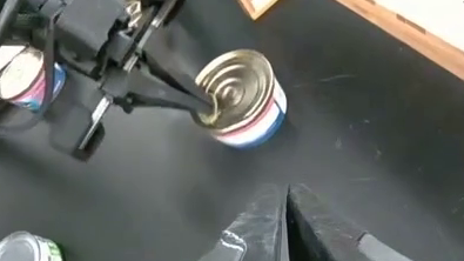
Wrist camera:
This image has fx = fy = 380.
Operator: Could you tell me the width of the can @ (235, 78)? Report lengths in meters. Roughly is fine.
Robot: 0.07 m.
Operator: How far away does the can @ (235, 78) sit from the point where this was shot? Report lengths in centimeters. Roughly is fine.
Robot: 35 cm.
